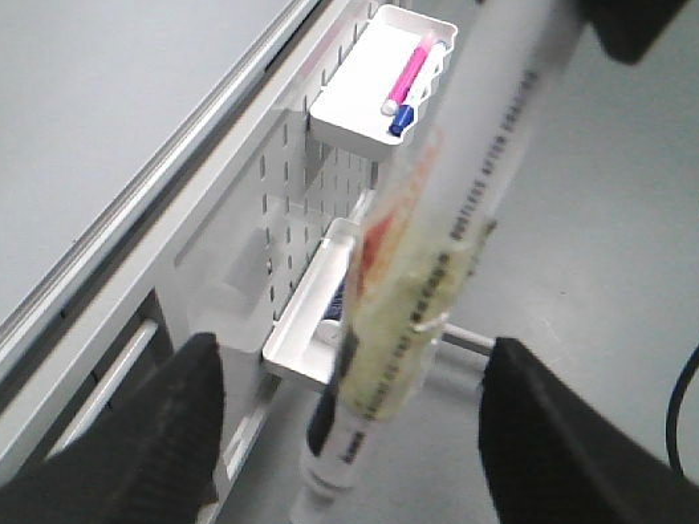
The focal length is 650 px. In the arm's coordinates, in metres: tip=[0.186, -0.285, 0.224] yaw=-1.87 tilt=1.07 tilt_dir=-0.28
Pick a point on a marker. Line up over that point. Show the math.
Marker: at (463, 208)
Spot straight below the gripper: (355, 418)
Offset right in the image: about 0.017 m
Offset up in the image: about 0.018 m
Image right, in the arm's axes = (cos(yaw), sin(yaw)) = (cos(-1.87), sin(-1.87)) = (-0.295, -0.956)
Image up, in the arm's axes = (-sin(yaw), cos(yaw)) = (0.956, -0.295)
Move = offset right * image right + offset up * image up = 0.017 * (-0.295, -0.956) + 0.018 * (0.956, -0.295) = (0.012, -0.022) m
Goal = tip + move = (0.186, -0.285) + (0.012, -0.022) = (0.198, -0.307) m
Distance to move = sqrt(0.012^2 + (-0.022)^2) = 0.025 m
Lined up already (within 0.02 m)? 0.025 >= 0.02, so no
